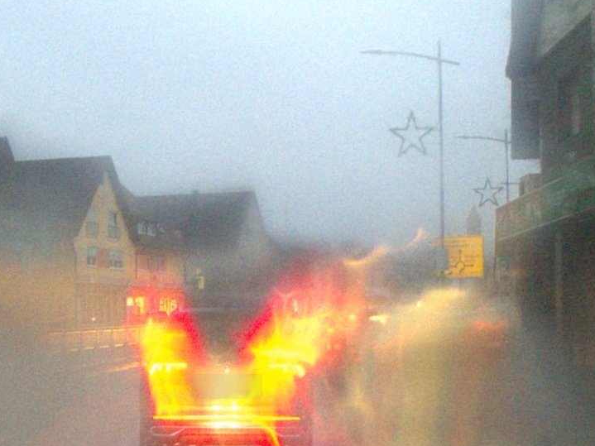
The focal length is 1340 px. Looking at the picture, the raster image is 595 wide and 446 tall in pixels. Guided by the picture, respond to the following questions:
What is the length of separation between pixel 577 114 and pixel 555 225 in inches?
26.9

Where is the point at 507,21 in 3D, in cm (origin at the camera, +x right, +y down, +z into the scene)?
(116, -105, 755)

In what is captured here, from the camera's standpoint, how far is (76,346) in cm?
3758

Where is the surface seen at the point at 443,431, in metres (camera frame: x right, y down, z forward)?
(1.98, 2.72, 18.21)

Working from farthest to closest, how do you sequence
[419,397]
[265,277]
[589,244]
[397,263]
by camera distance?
1. [397,263]
2. [589,244]
3. [419,397]
4. [265,277]

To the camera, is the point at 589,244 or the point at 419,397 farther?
the point at 589,244

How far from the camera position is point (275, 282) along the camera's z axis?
42.3ft

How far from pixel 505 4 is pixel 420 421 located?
11705mm

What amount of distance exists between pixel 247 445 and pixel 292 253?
1819mm

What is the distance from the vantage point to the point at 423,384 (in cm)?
1837

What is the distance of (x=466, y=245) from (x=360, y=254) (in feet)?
12.9

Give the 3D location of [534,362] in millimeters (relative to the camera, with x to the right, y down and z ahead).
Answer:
(4862, 2746, 27612)

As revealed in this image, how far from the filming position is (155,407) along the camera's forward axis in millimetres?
12777

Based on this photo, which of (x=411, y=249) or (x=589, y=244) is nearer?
(x=589, y=244)

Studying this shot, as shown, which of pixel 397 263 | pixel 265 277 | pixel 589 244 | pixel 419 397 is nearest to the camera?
pixel 265 277

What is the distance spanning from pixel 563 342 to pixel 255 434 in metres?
12.3

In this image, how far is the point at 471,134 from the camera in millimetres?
49956

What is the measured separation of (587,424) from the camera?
1720 centimetres

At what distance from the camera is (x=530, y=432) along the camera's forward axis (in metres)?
16.9

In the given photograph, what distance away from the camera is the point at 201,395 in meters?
12.8

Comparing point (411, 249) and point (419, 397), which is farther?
point (411, 249)

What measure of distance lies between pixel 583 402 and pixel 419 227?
29.3 m

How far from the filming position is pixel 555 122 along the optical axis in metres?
7.99
